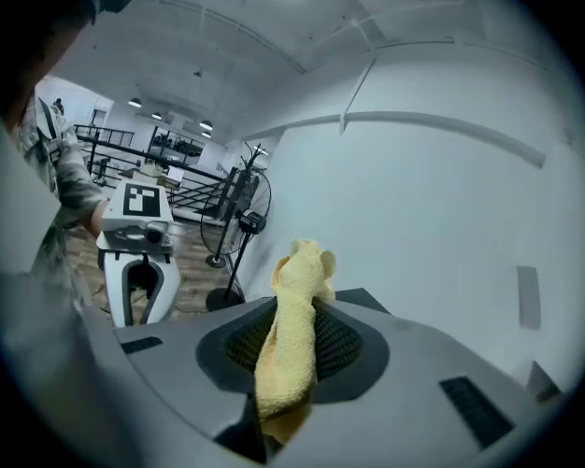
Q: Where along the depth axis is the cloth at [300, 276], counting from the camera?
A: I'd estimate 10.4 centimeters.
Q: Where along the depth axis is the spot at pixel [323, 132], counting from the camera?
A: I'd estimate 109.5 centimeters.
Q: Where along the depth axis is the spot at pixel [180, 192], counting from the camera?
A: I'd estimate 230.3 centimeters.
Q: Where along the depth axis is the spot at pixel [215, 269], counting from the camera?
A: I'd estimate 191.5 centimeters.
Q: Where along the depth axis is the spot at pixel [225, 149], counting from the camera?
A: I'd estimate 406.7 centimeters.
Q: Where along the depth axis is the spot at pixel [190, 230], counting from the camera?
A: I'd estimate 239.3 centimeters.
